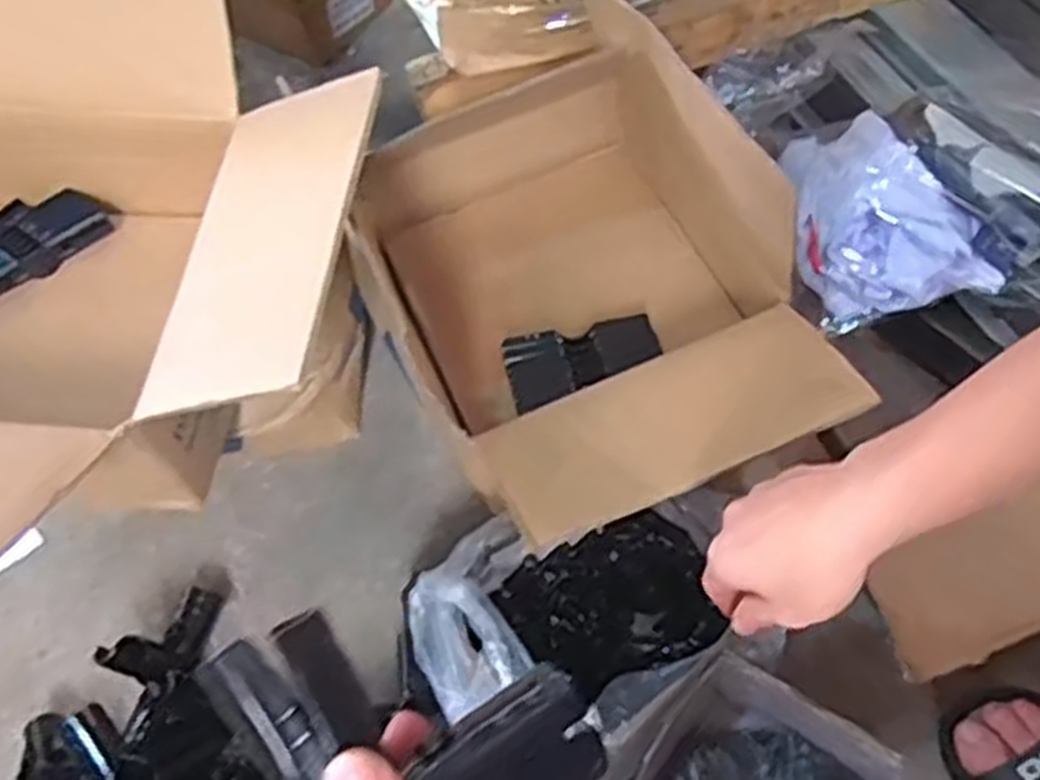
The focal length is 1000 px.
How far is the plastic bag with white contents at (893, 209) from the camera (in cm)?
88.5
